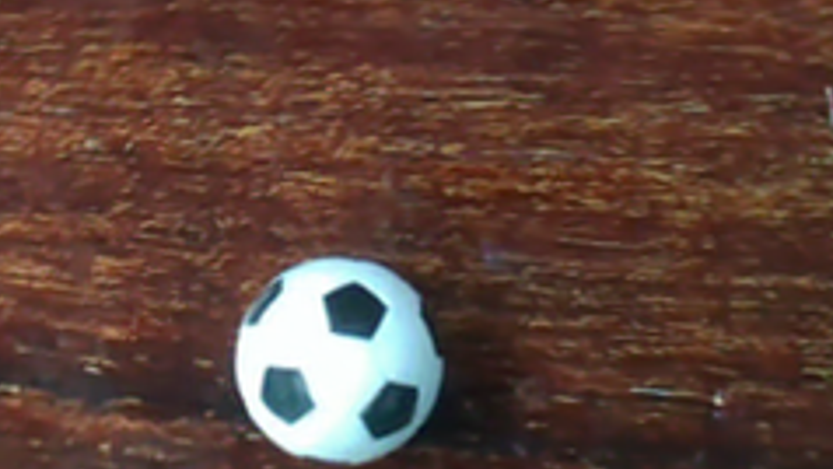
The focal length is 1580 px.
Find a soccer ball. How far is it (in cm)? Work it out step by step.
Pixel: (337, 369)
Opposite edges: (302, 264), (368, 460)
Size in the image = sqrt((368 - 302)^2 + (460 - 264)^2) = 207 px
True size ≈ 3.4 cm
Depth = focal length * true size / size in the image = 1580 * 3.4 / 207 = 26.0 cm
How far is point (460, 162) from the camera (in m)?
0.292
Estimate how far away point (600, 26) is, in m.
0.291
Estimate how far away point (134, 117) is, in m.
0.296
